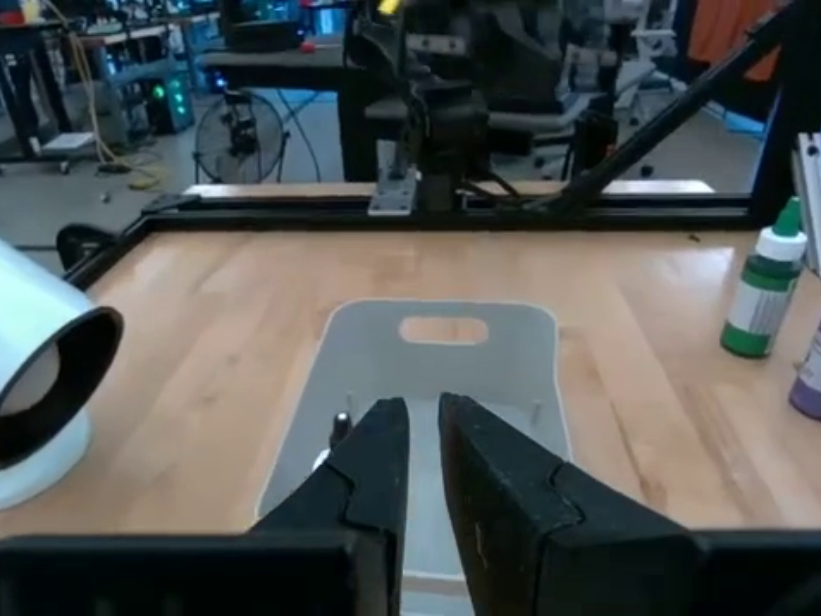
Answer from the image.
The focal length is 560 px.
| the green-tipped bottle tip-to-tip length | 0.119 metres |
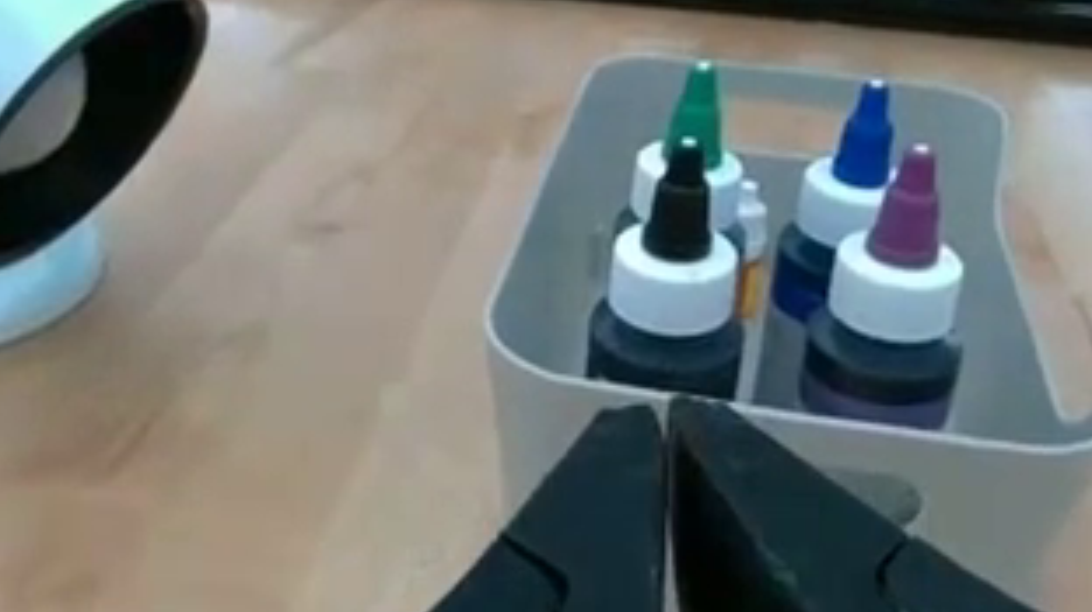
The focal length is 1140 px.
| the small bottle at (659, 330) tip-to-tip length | 0.048 metres |
